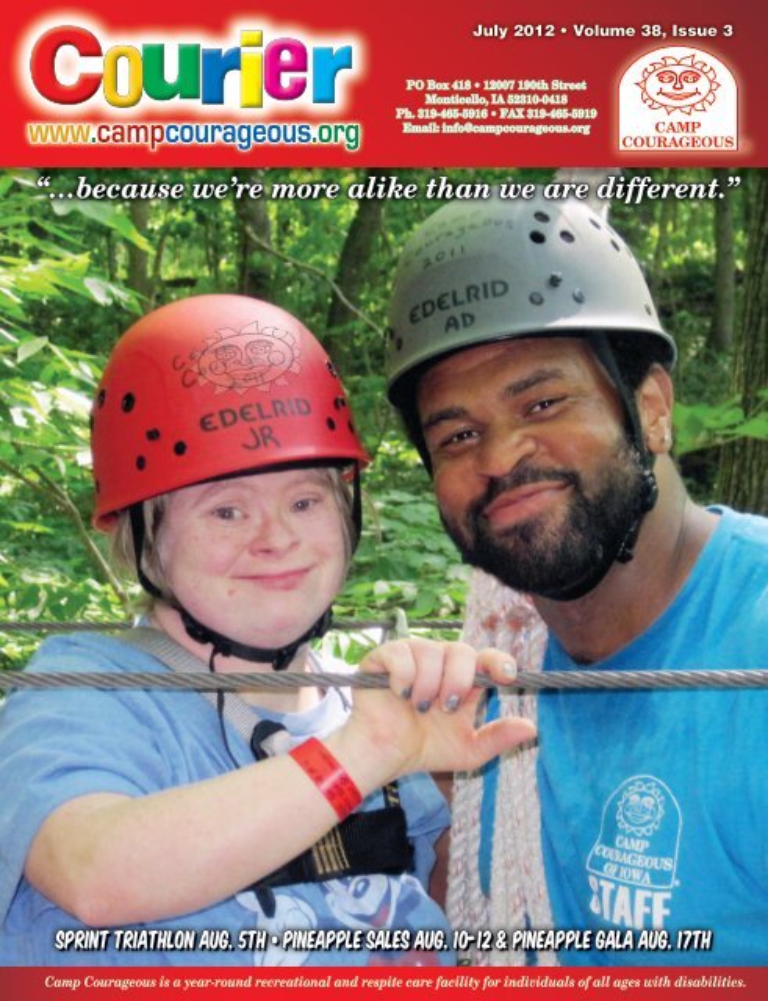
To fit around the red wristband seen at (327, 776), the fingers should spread 2 cm.
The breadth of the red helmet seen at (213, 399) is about 21 cm.
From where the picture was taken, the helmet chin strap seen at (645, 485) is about 137 cm away.
